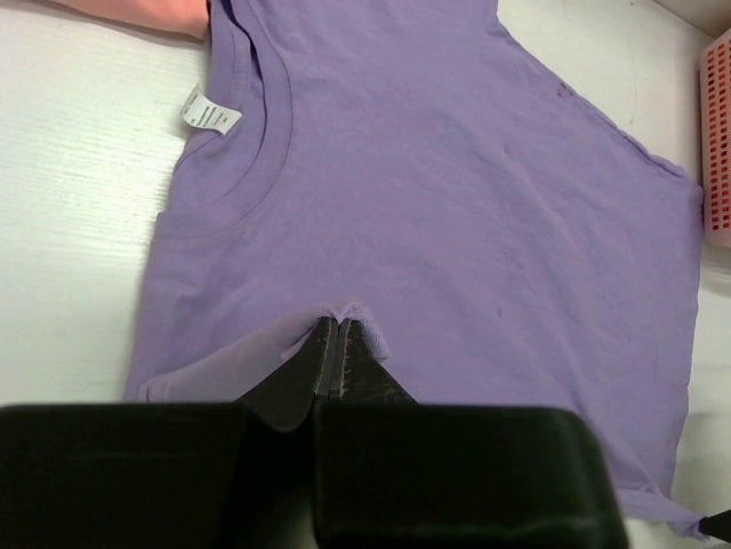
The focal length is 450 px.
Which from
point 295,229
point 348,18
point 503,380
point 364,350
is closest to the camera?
point 364,350

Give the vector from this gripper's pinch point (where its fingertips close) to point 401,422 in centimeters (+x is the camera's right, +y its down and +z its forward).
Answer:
(0.9, -0.6, -11.6)

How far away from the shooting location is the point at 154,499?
30 mm

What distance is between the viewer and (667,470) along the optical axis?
527 mm

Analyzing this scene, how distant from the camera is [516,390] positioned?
42.8 centimetres

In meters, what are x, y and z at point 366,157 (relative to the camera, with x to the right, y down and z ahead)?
(0.008, -0.100, 0.370)

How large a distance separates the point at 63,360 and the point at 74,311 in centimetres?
3.0

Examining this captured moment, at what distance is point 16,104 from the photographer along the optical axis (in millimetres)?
264

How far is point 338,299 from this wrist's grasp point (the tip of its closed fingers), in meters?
0.20

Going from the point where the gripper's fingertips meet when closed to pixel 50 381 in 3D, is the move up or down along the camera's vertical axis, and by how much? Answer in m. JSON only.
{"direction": "down", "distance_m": 0.044}

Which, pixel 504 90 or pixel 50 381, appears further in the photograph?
pixel 504 90

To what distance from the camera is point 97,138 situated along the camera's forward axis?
282 mm

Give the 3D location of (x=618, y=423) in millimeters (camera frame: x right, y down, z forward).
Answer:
(291, 161, 494)

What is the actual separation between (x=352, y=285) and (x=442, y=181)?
0.439 ft

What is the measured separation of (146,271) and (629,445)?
0.53 m

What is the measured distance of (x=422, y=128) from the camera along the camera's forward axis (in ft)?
1.31

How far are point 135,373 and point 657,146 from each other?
0.64 metres

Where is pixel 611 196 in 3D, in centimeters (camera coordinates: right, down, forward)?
(29.7, -9.6, 51.8)

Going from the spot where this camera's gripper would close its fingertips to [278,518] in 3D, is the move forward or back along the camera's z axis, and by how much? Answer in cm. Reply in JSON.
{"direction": "back", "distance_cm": 9.2}

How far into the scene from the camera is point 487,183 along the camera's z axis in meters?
0.43

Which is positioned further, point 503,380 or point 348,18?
point 503,380

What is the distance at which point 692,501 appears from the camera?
1.790 ft

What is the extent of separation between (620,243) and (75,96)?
546 millimetres

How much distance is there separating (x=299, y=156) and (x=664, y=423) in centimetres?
52.6

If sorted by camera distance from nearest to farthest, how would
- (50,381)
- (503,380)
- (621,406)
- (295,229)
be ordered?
1. (50,381)
2. (295,229)
3. (503,380)
4. (621,406)

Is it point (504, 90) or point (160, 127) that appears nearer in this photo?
point (160, 127)

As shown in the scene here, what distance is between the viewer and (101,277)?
278mm
